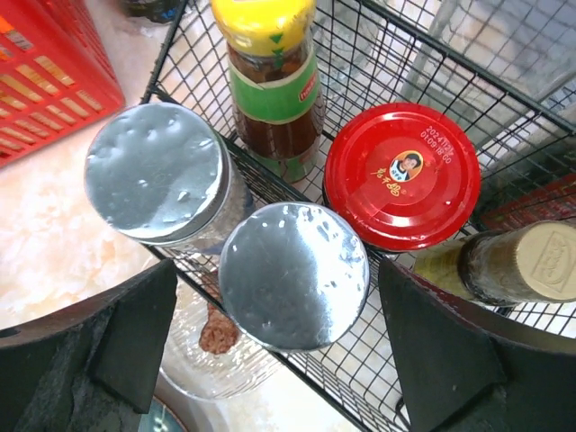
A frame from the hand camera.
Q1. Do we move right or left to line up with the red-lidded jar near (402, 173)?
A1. right

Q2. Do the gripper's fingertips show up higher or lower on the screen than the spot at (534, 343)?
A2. higher

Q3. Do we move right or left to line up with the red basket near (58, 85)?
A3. left

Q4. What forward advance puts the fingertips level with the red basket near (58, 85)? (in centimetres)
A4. approximately 18.0 centimetres

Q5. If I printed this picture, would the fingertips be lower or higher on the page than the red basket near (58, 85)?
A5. lower

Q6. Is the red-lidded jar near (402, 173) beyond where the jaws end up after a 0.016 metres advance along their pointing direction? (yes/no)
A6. yes

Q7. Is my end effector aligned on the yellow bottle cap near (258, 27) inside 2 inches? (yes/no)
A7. no

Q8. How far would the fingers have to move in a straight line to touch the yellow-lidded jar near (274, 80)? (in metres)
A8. approximately 0.074 metres

